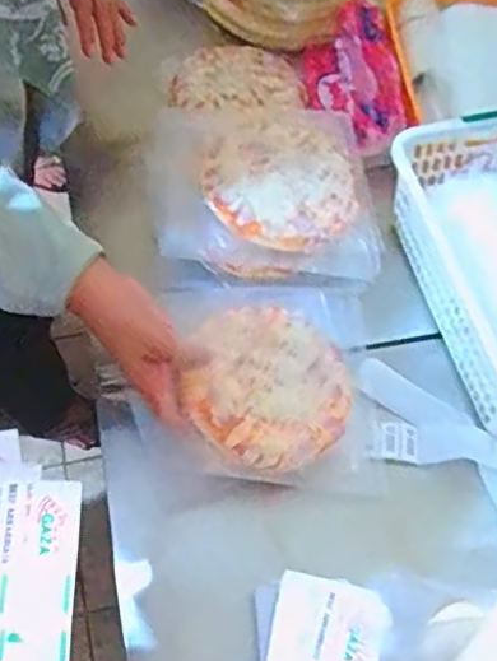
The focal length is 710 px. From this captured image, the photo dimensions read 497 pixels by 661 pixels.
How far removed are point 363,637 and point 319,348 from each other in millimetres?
248

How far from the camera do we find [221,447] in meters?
0.573

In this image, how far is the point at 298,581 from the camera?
1.699 feet

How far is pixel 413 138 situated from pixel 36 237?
37.8cm

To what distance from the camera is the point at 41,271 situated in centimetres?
53.8

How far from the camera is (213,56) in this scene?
885 mm

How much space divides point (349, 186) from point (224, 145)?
0.126 metres

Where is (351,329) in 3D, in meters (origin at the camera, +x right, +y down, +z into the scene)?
(0.096, 0.000, 0.686)

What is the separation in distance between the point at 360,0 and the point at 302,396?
50.9 cm

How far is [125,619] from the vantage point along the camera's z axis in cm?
55.2

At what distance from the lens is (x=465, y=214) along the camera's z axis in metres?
0.735

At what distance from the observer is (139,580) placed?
0.570 m

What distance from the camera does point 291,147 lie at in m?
0.713

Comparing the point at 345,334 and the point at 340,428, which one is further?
the point at 345,334

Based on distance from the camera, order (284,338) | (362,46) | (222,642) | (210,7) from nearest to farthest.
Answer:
(222,642) < (284,338) < (362,46) < (210,7)

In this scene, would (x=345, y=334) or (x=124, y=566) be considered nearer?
(x=124, y=566)

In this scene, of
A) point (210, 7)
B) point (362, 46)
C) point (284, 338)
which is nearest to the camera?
point (284, 338)

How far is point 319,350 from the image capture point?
63.5 cm

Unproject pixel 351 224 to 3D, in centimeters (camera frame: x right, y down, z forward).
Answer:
(9.5, -9.7, 68.5)

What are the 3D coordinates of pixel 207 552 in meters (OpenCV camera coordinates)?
(-0.035, 0.187, 0.583)

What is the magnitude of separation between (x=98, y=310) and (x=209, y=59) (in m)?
0.462

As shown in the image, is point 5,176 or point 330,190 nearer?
point 5,176

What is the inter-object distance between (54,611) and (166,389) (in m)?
0.218
